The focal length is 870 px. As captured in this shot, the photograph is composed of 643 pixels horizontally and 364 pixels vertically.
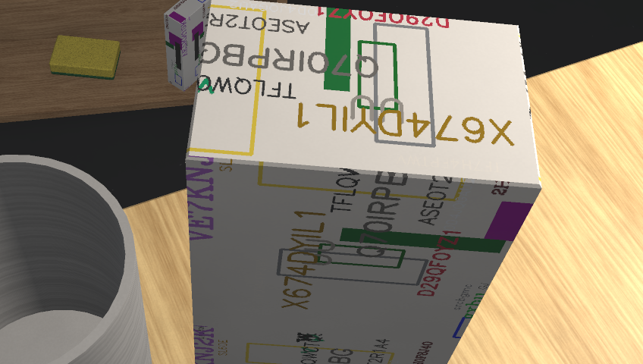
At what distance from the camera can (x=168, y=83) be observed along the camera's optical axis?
1606mm

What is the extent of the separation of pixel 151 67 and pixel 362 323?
4.554 ft

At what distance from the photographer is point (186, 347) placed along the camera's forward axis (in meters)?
0.367

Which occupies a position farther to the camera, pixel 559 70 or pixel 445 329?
pixel 559 70

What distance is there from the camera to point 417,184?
0.234m

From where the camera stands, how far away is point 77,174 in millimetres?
281

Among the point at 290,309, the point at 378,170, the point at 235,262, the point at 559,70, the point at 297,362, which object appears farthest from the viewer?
the point at 559,70

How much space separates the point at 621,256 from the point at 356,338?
167 millimetres

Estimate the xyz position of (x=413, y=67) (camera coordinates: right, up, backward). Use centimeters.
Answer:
(2.7, 3.4, -25.4)

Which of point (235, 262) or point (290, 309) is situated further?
point (290, 309)

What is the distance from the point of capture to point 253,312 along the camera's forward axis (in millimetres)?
299

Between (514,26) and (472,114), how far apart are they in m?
0.040

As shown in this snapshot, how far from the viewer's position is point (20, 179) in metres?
0.289

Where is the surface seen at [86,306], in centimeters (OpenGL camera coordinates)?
(-9.8, -5.2, -36.3)

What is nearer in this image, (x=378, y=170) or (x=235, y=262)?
(x=378, y=170)

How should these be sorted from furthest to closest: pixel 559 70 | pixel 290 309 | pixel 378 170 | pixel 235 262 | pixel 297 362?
pixel 559 70 → pixel 297 362 → pixel 290 309 → pixel 235 262 → pixel 378 170

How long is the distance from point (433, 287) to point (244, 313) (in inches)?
2.61

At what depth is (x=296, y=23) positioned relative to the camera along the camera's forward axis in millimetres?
259

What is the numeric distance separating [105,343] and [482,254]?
115 millimetres

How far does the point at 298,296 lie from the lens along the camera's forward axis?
28.8 centimetres

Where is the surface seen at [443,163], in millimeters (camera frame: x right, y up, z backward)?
(33, 5, -234)

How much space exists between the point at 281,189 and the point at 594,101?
0.287 metres

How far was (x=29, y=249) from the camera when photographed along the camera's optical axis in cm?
32.5
